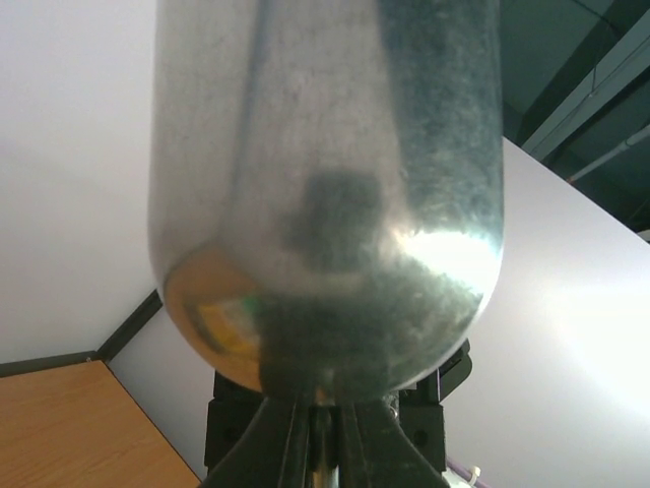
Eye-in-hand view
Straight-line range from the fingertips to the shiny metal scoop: 5.2 cm.
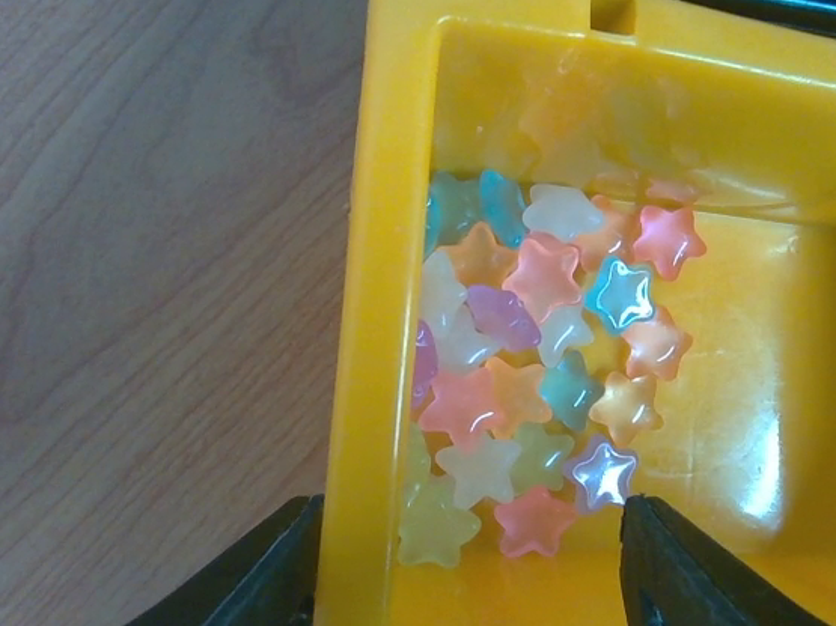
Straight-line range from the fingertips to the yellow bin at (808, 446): 12.8 cm.
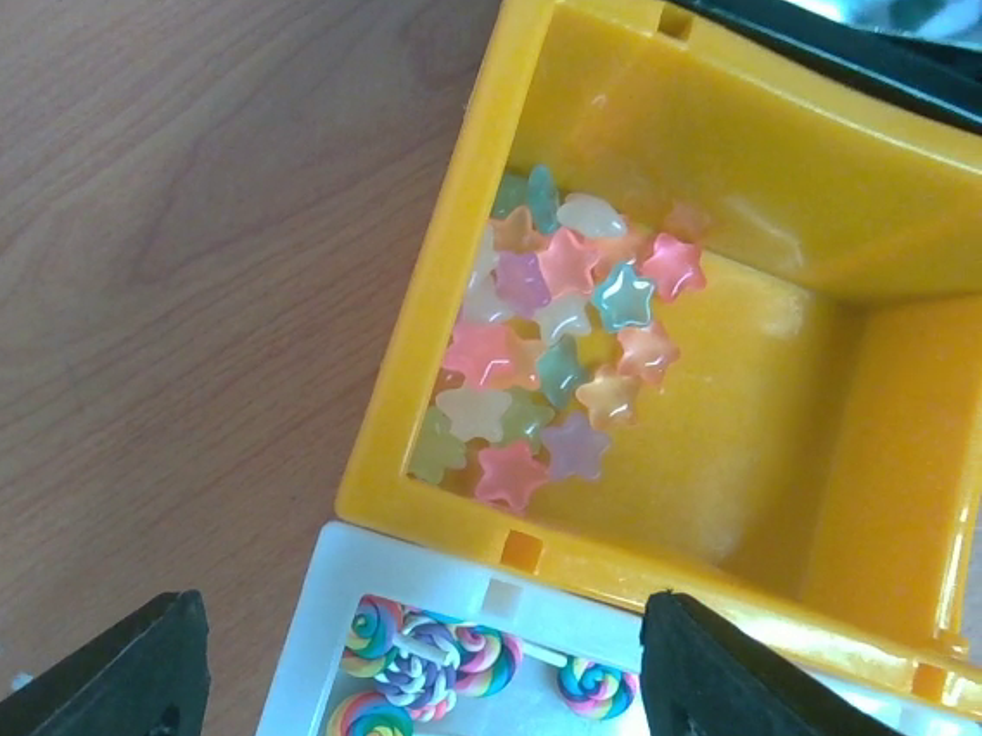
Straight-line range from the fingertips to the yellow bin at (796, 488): 17.1 cm.
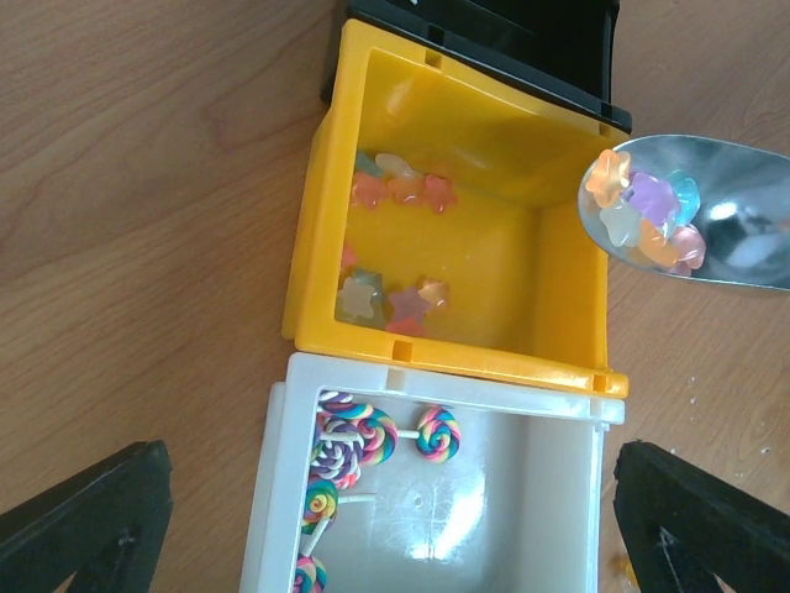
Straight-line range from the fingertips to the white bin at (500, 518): 19.1 cm.
